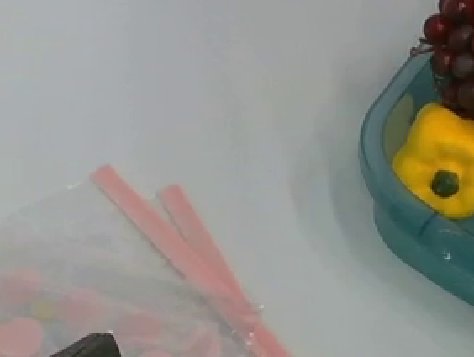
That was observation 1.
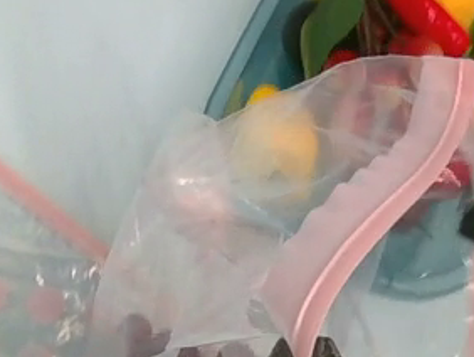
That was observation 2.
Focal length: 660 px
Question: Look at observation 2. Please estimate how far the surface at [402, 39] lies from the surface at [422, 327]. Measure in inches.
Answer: 9.4 inches.

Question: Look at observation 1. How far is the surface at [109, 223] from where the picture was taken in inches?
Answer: 18.0 inches.

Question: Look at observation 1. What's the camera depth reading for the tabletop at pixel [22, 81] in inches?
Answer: 21.2 inches.

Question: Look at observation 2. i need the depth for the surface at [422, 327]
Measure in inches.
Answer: 21.0 inches.

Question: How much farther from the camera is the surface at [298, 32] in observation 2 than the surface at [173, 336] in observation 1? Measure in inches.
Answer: 7.0 inches.

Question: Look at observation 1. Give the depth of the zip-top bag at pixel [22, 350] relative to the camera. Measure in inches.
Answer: 15.2 inches.

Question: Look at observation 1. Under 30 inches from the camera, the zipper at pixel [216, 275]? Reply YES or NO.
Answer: YES.

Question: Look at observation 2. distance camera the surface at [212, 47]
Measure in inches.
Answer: 23.9 inches.

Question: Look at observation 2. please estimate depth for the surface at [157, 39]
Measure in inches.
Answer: 23.5 inches.

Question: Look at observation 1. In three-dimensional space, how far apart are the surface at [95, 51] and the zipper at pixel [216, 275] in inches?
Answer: 9.3 inches.

